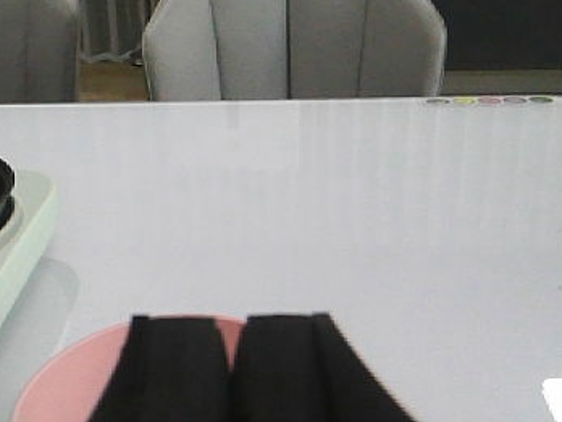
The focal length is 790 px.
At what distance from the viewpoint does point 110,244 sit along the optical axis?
595mm

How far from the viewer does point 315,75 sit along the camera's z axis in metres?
1.354

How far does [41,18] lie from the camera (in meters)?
1.494

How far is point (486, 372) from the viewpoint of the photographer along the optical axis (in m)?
0.462

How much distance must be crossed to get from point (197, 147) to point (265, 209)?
0.163m

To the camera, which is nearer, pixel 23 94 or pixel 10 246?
pixel 10 246

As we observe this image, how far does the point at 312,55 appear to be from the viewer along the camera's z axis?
1346 mm

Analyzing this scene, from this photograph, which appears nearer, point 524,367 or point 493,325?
point 524,367

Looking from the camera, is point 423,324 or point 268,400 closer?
point 268,400

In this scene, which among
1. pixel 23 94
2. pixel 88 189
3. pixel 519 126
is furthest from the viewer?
pixel 23 94

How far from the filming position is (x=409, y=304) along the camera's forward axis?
0.525 m

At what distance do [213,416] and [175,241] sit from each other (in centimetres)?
51.1

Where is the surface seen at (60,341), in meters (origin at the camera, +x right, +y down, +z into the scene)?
(-0.133, 0.079, 0.478)

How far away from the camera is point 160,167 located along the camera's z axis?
29.09 inches

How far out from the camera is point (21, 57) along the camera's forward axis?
61.37 inches

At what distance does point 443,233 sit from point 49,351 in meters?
0.306

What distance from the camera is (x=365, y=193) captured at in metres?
0.687

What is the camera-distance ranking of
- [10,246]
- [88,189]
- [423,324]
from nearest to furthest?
[10,246], [423,324], [88,189]

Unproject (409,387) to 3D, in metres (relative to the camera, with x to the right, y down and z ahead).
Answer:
(0.069, 0.095, 0.448)

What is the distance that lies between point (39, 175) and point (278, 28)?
2.789 ft

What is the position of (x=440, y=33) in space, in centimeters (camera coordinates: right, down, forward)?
(24.3, -27.2, 122.9)

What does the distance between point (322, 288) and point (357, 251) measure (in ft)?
0.207

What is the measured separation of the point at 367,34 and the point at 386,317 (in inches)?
34.64
